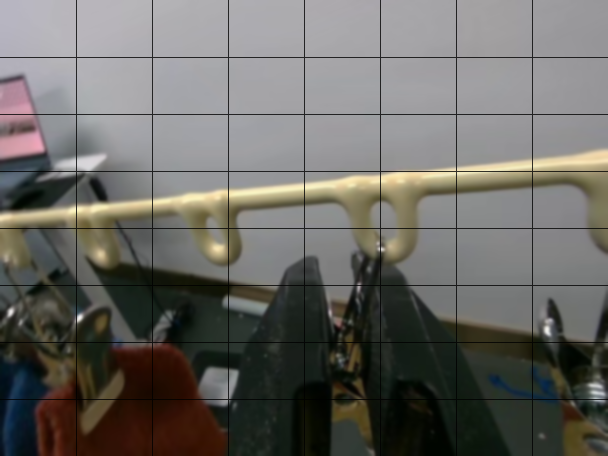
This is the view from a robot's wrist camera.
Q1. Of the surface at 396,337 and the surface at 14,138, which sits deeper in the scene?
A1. The surface at 14,138 sits farther back.

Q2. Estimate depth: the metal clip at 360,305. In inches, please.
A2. Approximately 3.1 in.

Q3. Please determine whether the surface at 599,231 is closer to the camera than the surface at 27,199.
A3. Yes

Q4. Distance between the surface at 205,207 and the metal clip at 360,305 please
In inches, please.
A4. 1.7 in

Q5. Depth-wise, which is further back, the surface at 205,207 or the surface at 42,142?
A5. The farther one is the surface at 42,142.

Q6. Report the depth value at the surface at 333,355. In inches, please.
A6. The depth is 2.9 in.

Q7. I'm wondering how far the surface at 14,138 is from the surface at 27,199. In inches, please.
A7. Around 10.2 in, point to point.

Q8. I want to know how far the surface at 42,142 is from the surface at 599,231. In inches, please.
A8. 47.2 in

